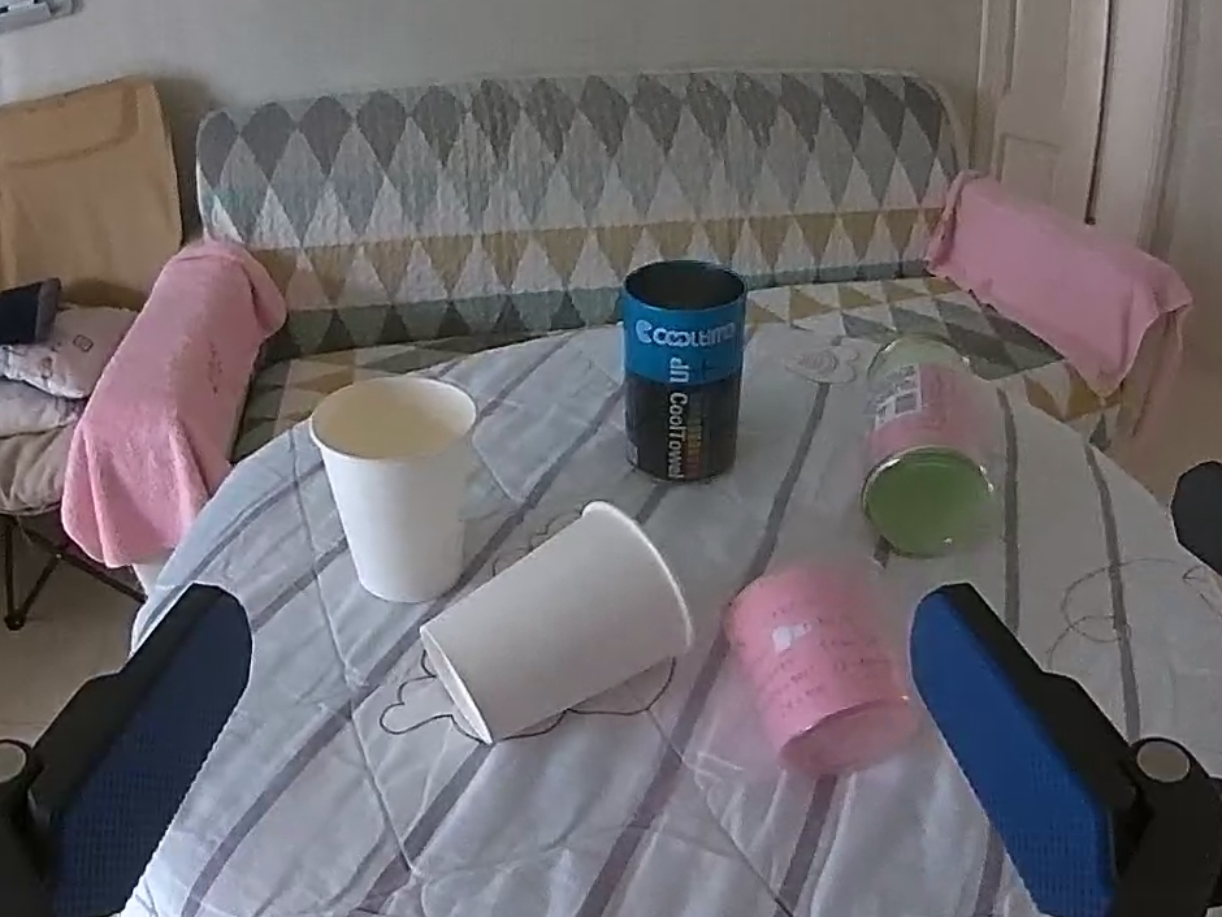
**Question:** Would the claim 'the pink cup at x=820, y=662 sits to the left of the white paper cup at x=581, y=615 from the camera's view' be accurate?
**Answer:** no

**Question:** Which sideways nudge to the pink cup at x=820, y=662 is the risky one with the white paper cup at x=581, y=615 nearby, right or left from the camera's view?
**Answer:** left

